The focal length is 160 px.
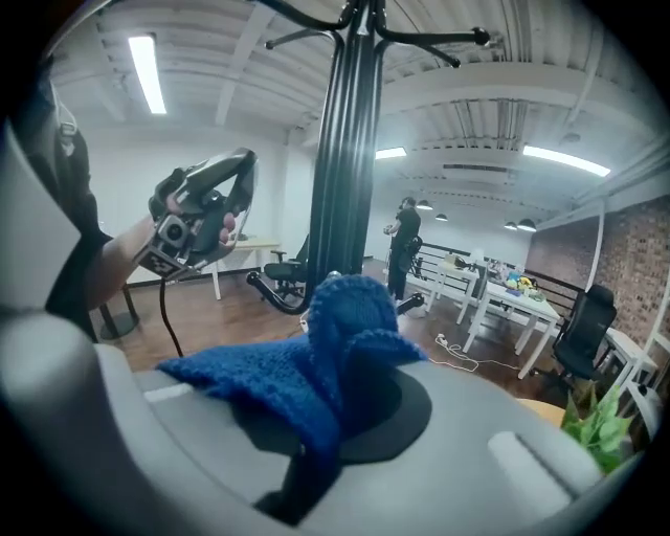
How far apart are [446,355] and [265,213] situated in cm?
367.1

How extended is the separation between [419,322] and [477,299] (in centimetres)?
182.3

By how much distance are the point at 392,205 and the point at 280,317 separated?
17.590ft

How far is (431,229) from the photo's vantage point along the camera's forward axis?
20.176 feet

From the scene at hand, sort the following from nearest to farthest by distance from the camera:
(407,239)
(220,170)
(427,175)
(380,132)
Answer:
(220,170)
(407,239)
(380,132)
(427,175)

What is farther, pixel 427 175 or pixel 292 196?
pixel 427 175

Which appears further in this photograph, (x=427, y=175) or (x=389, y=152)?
(x=427, y=175)

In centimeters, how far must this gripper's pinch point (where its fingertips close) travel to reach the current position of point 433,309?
290.2

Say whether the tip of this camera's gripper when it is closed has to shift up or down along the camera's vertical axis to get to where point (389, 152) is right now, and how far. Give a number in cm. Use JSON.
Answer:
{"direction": "up", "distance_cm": 189.7}

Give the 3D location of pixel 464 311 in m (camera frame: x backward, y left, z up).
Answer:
(-1.861, -1.796, -0.675)

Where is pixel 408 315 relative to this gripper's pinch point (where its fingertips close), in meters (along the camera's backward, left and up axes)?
(-2.083, -1.057, -0.715)

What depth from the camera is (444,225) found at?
573.6cm

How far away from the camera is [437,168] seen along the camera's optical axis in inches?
135.56

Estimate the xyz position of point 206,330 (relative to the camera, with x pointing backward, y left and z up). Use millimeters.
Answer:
(-1350, 1431, -718)

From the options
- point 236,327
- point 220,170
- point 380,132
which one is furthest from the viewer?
point 380,132

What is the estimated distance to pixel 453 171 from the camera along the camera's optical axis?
2790 mm

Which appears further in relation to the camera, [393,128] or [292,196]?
[292,196]

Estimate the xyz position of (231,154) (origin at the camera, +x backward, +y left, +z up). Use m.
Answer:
(-0.125, 0.110, 0.114)

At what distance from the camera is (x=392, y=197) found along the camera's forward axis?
5.455 m

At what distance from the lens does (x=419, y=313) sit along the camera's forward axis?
88.79 inches

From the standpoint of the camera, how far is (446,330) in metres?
1.834

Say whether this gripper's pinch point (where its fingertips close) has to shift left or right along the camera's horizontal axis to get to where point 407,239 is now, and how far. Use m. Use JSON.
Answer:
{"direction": "right", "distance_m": 0.957}

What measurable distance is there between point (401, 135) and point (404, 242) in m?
2.272

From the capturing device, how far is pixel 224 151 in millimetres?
2040

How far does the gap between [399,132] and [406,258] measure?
244.8 centimetres

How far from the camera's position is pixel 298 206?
3346 mm

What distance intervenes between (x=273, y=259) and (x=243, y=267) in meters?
0.676
